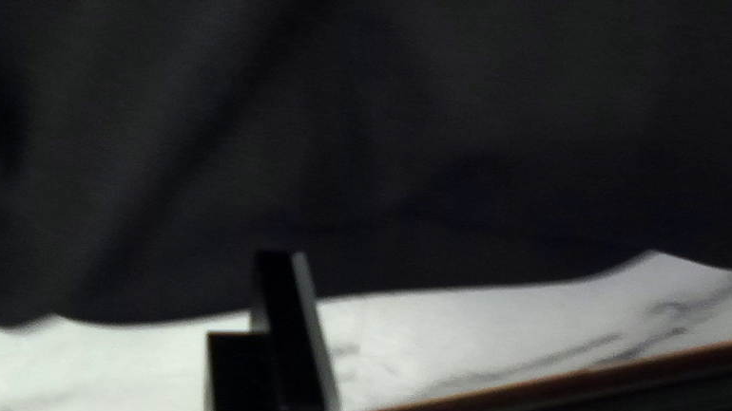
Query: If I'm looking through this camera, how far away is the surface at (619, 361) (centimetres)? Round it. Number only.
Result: 36
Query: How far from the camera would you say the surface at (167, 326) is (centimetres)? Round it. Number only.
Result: 27
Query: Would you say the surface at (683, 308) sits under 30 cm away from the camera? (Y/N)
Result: N
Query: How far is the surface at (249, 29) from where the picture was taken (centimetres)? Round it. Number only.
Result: 21
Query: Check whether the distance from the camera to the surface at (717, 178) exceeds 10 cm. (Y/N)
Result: Y
